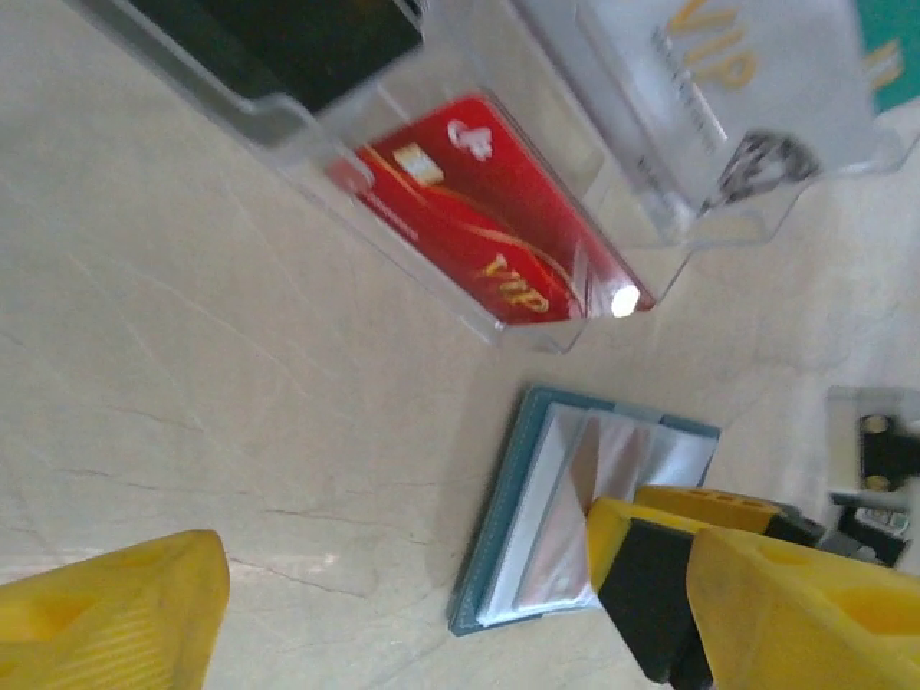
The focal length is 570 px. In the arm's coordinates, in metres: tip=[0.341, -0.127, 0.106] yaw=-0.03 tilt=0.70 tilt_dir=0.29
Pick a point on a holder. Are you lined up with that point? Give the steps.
Holder: at (554, 503)
Where the gripper would land if lowered vertically: (264, 414)
Offset right in the image ~ 0.112 m
Offset up in the image ~ -0.063 m
Image right, in the arm's axes = (cos(yaw), sin(yaw)) = (cos(-0.03), sin(-0.03)) = (1.000, -0.030)
Image up, in the arm's axes = (-sin(yaw), cos(yaw)) = (0.030, 1.000)
Move = offset right * image right + offset up * image up = 0.112 * (1.000, -0.030) + (-0.063) * (0.030, 1.000) = (0.110, -0.066) m
Target = tip + move = (0.341, -0.127) + (0.110, -0.066) = (0.451, -0.193) m
Distance to move = sqrt(0.110**2 + (-0.066)**2) = 0.128 m
Lined up (within 0.02 m)? 0.128 >= 0.02, so no
